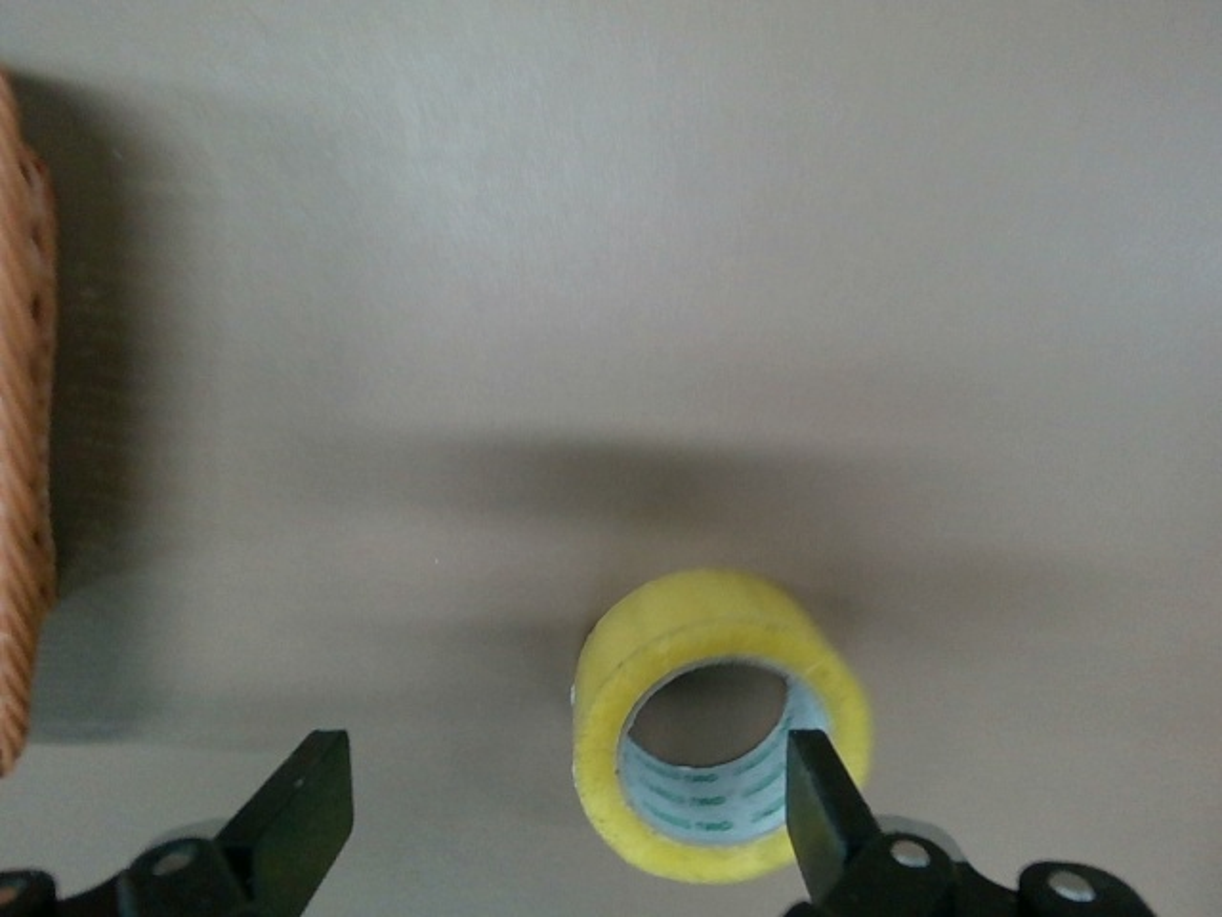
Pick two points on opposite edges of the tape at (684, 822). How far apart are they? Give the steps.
Actual size ≈ 10.3 cm
Edge pixels: (591, 820), (823, 639)
Size in the image = sqrt((823 - 591)^2 + (820 - 639)^2) = 294 px
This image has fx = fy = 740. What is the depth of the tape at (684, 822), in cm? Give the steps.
Depth = focal length * actual size / size in the image = 740 * 10.3 / 294 = 25.9 cm
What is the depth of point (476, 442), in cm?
27.8
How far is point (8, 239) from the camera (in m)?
0.196
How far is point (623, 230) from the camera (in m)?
0.265
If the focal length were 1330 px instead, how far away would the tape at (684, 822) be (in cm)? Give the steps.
Depth = focal length * actual size / size in the image = 1330 * 10.3 / 294 = 46.6 cm
